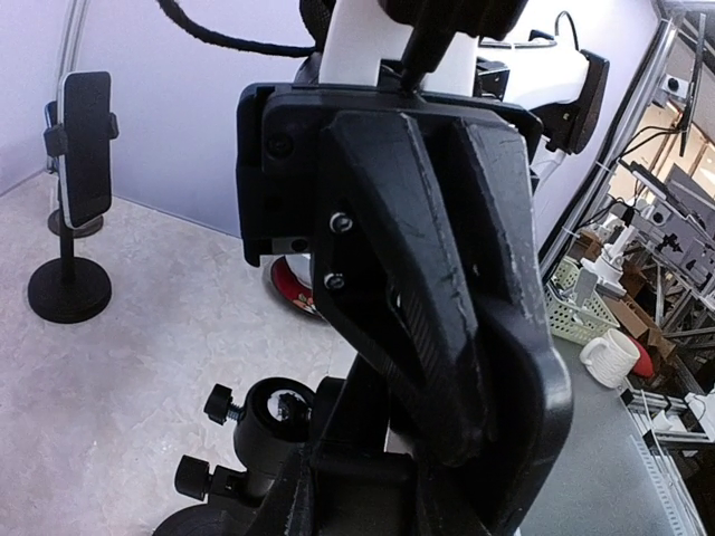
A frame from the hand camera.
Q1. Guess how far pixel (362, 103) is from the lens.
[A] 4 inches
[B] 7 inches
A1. A

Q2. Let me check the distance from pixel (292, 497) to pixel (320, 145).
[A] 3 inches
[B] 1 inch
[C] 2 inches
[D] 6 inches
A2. A

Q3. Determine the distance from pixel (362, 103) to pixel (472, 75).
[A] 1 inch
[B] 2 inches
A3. B

